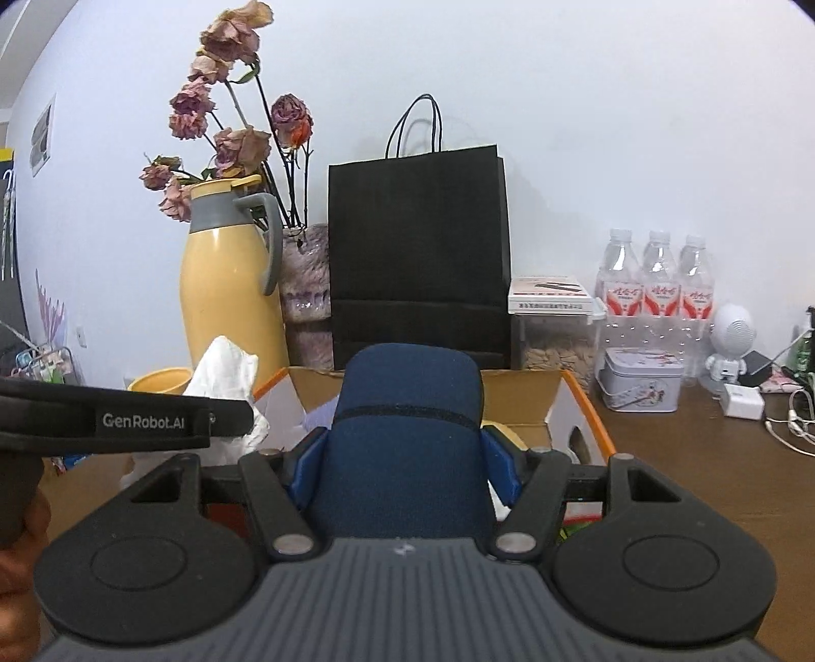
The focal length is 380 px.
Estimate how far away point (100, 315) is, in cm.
104.2
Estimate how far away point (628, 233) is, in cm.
45.3
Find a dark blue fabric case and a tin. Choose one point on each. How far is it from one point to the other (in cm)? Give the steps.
Dark blue fabric case: at (408, 423), depth ≈ 13.0 cm
Tin: at (642, 380), depth ≈ 40.7 cm
Gap in the image plane ≈ 29.4 cm
Depth gap = 40.7 - 13.0 = 27.7 cm
Distance = √(gap in the image plane² + depth gap²) = √(29.4² + 27.7²) = 40.4 cm
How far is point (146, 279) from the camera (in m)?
0.878
